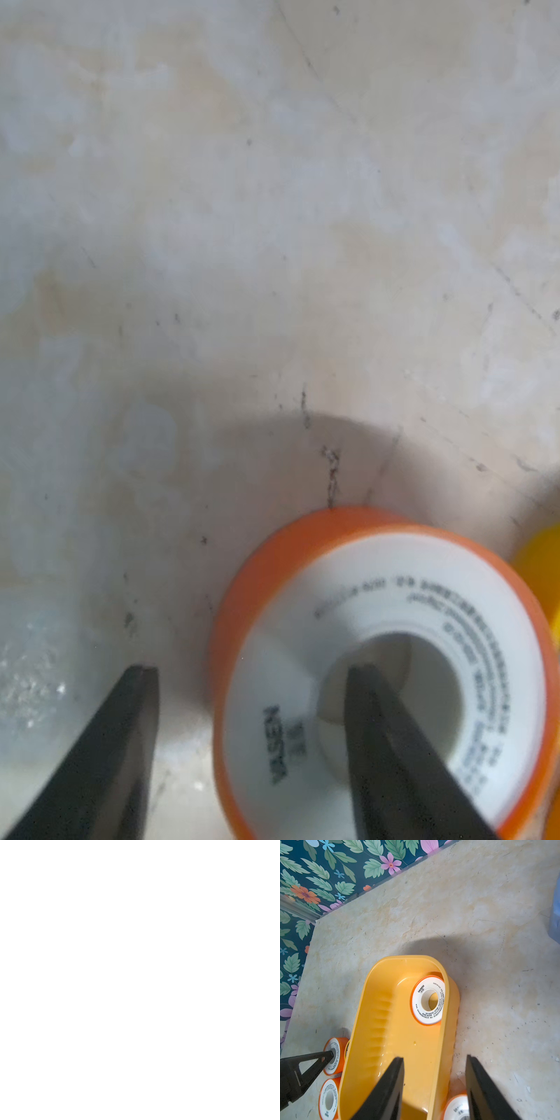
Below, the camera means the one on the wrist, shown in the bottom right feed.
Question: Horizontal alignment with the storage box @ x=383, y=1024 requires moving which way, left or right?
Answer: Left

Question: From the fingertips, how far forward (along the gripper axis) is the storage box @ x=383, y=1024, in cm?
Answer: 15.8cm

